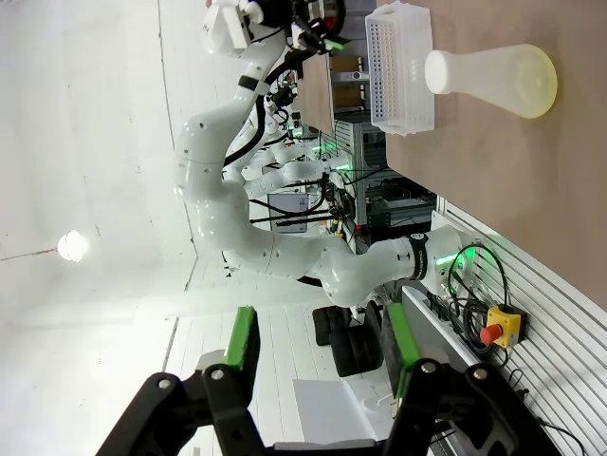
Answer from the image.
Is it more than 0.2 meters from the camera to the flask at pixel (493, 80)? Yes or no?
Yes.

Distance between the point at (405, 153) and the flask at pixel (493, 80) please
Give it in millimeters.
533 millimeters.

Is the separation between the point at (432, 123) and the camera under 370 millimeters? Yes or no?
No.

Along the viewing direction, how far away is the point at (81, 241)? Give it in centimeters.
373.0 centimeters.

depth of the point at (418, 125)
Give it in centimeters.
66.9 centimeters.

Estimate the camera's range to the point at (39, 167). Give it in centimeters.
341.8 centimeters.

